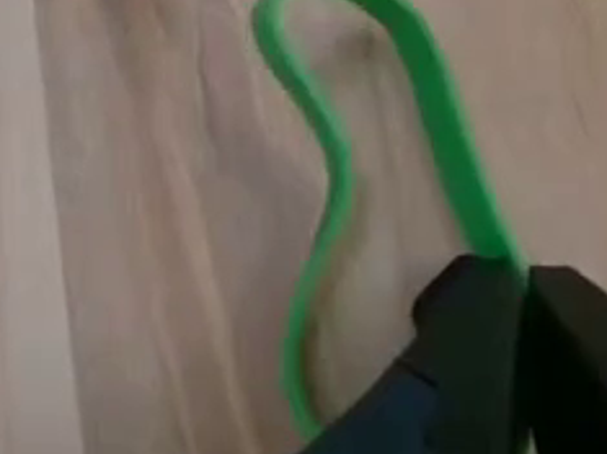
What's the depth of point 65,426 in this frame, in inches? 4.6 inches
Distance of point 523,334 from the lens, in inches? 3.5 inches
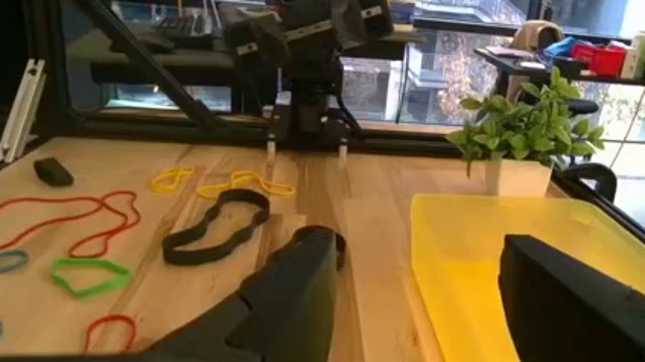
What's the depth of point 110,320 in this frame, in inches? 14.9 inches
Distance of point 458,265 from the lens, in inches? 18.4 inches
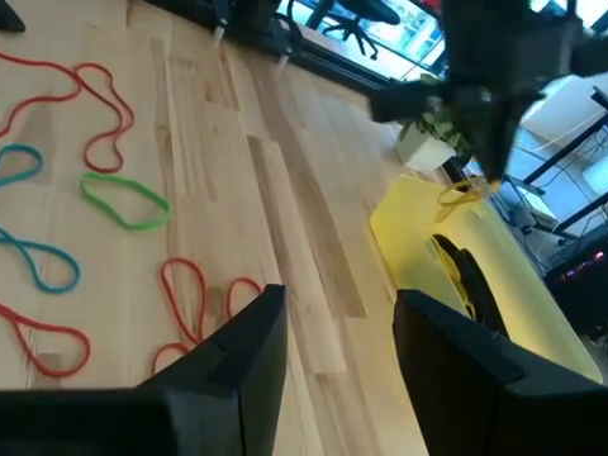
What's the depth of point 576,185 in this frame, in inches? 133.3 inches
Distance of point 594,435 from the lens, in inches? 1.6 inches
